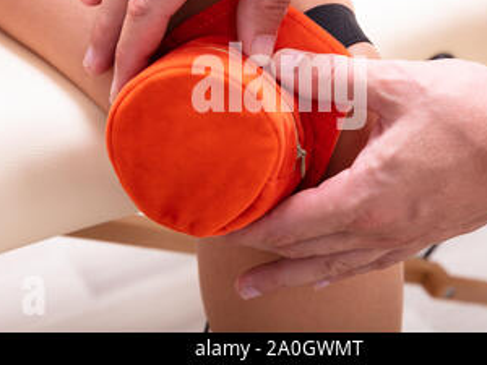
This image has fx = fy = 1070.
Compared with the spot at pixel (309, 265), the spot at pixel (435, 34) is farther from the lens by 0.103 metres.
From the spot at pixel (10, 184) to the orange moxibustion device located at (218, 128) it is 0.129 metres.
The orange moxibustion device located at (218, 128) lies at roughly 0.515 metres from the camera.
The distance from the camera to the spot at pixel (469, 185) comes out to 0.548 metres.
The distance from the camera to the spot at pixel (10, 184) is 0.569 metres.
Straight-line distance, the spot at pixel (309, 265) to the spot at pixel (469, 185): 0.095 metres.
